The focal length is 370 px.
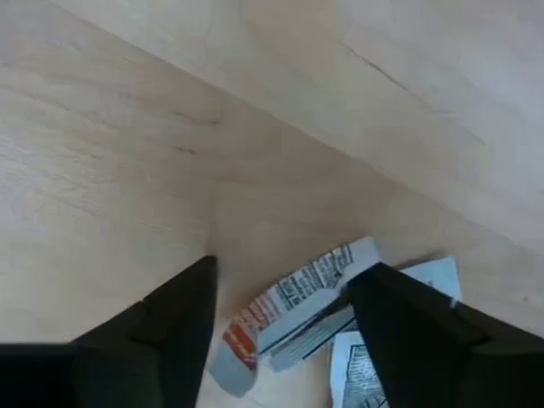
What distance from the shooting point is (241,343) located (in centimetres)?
10.1

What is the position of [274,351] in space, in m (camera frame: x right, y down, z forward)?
(0.001, 0.043, 0.106)

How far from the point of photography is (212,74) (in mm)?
83

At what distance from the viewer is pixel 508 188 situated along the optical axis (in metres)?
0.101

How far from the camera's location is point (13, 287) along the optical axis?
0.109 m

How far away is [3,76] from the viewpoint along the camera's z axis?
0.267 feet

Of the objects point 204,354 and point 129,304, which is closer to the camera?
point 204,354

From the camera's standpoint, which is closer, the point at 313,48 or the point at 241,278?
the point at 313,48

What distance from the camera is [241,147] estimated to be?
92mm

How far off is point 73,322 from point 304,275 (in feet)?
0.259

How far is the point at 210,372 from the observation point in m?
0.103

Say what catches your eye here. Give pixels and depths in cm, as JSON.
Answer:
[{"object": "packets", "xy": [307, 299], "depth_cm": 9.9}]

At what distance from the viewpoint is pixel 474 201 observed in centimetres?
10.2

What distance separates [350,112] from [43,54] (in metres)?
0.073

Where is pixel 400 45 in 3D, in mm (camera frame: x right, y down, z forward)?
(28, -35, 83)

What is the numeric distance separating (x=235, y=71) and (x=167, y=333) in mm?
58

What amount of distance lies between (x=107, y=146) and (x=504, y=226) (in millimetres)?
110
